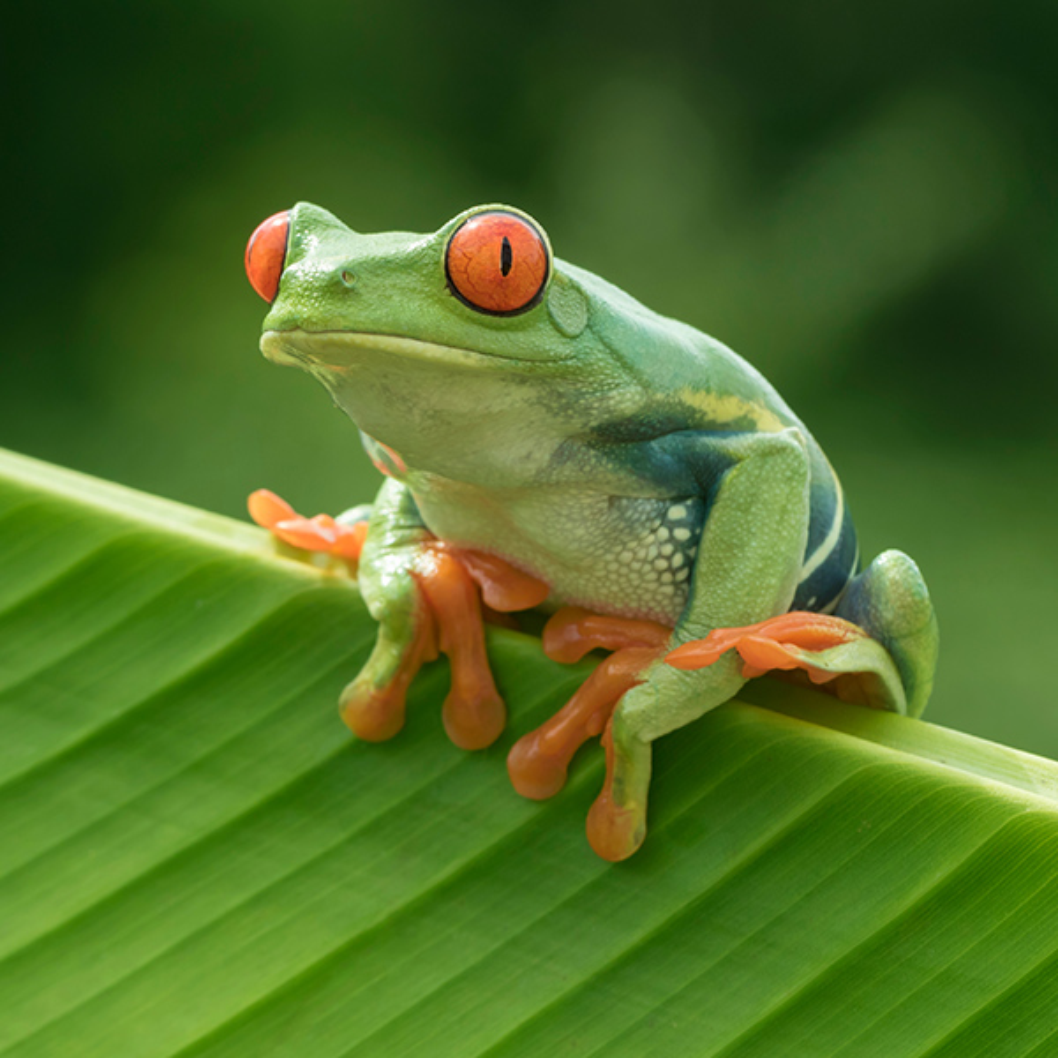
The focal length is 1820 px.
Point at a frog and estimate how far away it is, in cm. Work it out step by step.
Pixel: (573, 499)
Endpoints: (251, 245), (917, 711)
Span in pixels = sqrt((917 - 251)^2 + (711 - 245)^2) = 813 px
Real span: about 5.5 cm
Distance = focal length * real span / span in pixels = 1820 * 5.5 / 813 = 12.3 cm
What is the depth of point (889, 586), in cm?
13.1
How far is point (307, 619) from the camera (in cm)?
13.3
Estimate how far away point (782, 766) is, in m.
0.117
